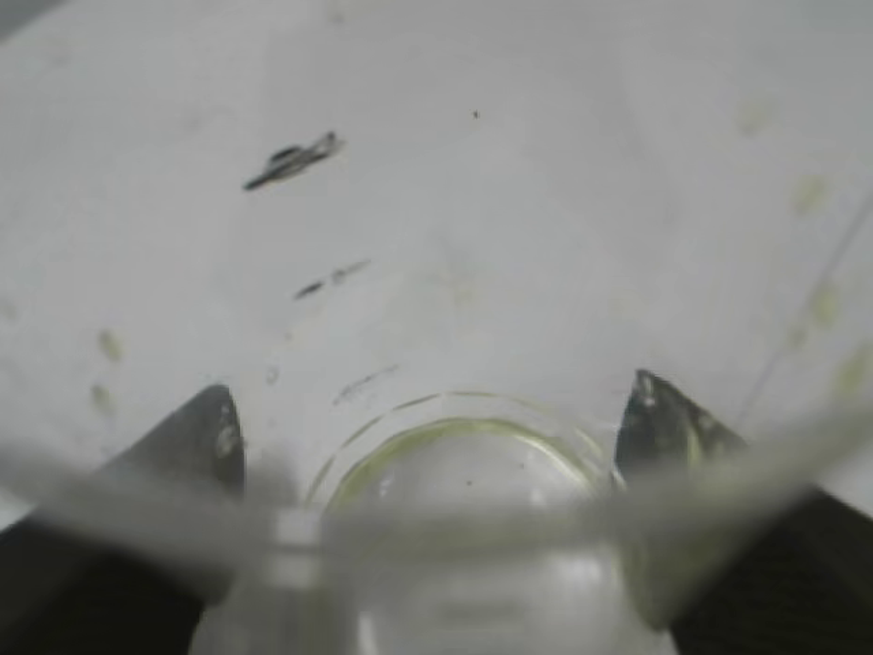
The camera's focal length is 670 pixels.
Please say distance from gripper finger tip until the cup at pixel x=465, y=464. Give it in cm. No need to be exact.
1
